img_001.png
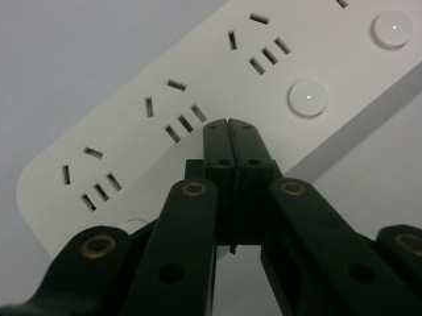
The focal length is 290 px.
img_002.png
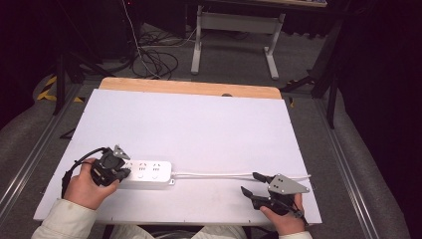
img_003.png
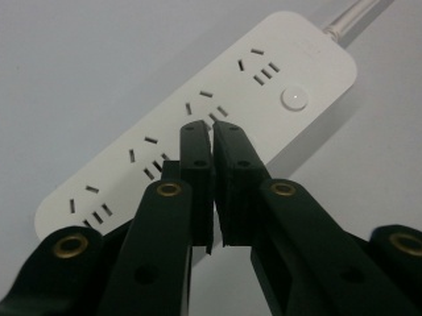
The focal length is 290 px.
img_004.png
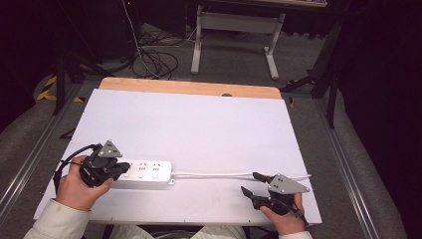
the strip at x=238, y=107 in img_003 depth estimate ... 17 centimeters
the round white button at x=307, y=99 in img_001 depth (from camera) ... 11 centimeters
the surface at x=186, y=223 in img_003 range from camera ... 6 centimeters
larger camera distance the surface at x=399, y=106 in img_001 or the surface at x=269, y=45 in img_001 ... the surface at x=399, y=106 in img_001
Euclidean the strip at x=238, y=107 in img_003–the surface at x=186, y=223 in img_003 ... 11 centimeters
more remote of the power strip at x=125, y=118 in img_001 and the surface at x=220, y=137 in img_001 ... the power strip at x=125, y=118 in img_001
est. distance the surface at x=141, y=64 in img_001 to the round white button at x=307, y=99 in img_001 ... 9 centimeters
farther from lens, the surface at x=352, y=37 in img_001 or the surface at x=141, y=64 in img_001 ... the surface at x=141, y=64 in img_001
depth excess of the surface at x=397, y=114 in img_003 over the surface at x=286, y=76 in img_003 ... 3 centimeters
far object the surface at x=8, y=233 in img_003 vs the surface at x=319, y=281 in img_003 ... the surface at x=8, y=233 in img_003
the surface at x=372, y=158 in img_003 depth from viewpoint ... 19 centimeters
